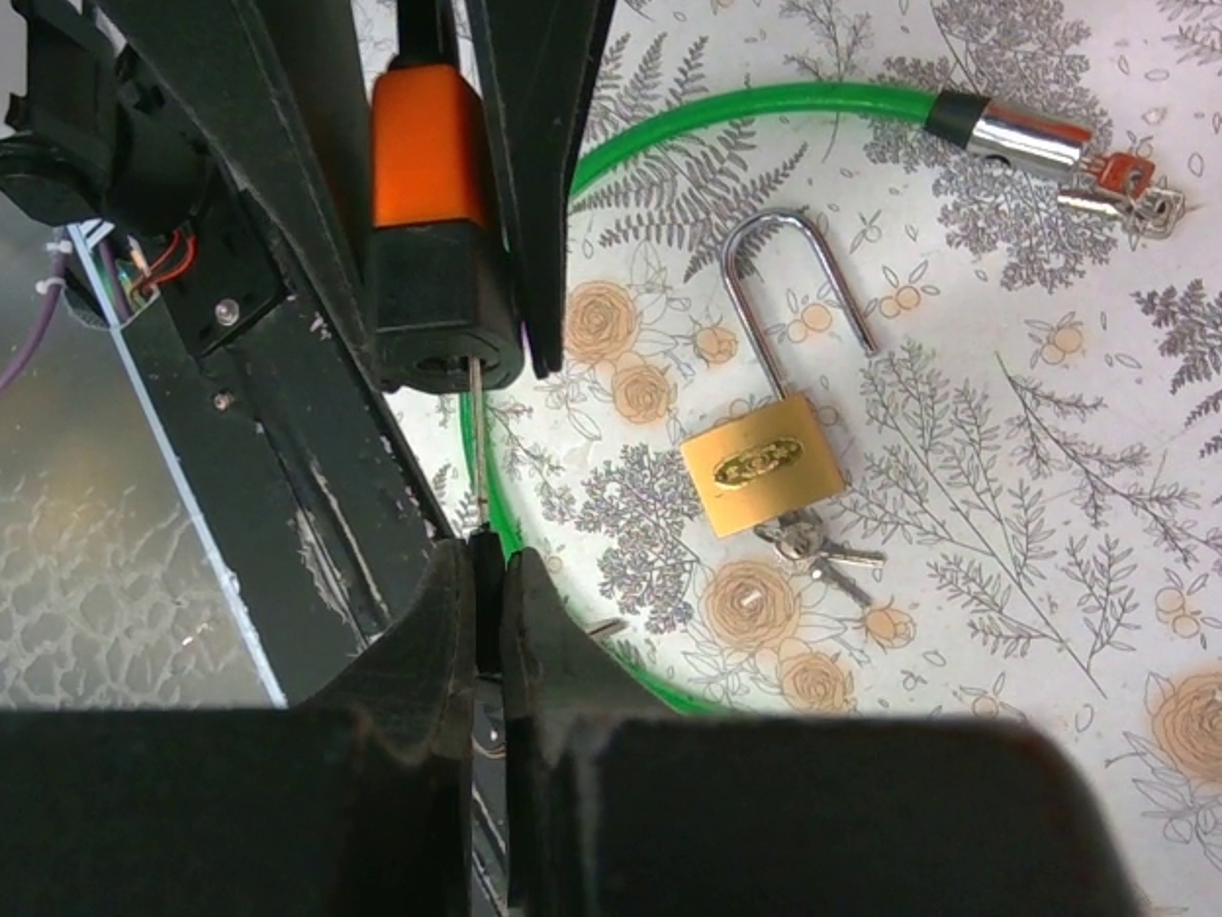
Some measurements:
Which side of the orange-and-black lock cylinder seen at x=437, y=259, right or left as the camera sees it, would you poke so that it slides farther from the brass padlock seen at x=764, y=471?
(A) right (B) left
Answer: (A) right
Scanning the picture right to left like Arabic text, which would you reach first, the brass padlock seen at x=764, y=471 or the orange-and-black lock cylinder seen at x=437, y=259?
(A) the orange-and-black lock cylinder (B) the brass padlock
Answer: (B) the brass padlock
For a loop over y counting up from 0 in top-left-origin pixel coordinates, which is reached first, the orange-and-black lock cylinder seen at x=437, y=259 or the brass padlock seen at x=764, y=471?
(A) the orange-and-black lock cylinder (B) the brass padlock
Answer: (A) the orange-and-black lock cylinder
